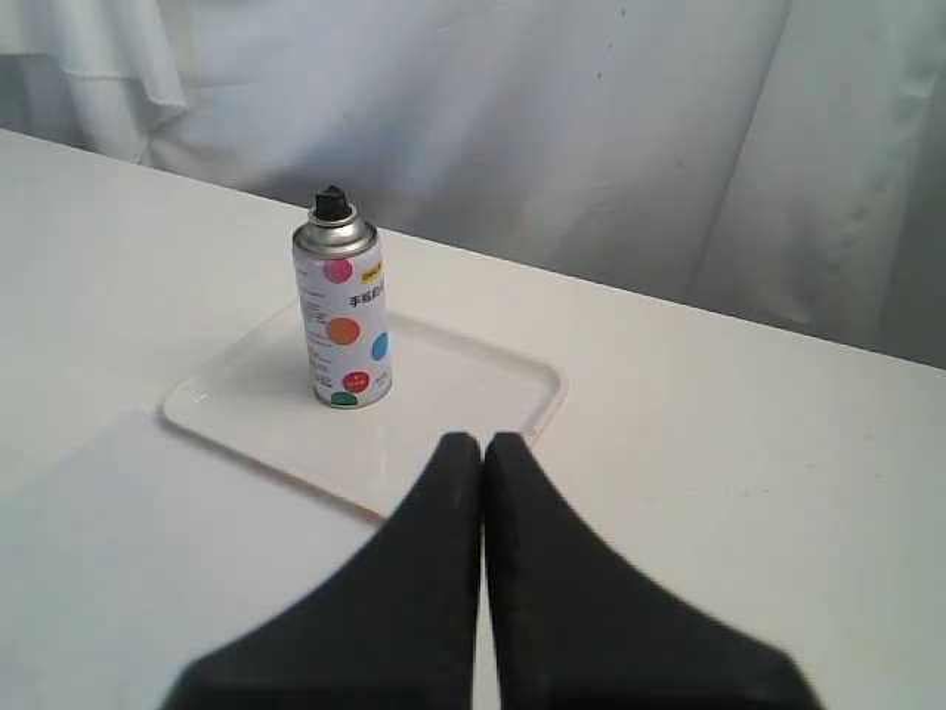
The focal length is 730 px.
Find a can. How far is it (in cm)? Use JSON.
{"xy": [336, 247], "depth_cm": 46.0}
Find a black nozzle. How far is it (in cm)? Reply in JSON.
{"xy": [333, 207], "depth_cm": 46.5}
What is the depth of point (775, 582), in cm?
43.5
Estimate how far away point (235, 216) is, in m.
0.800
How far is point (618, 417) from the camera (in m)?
0.550
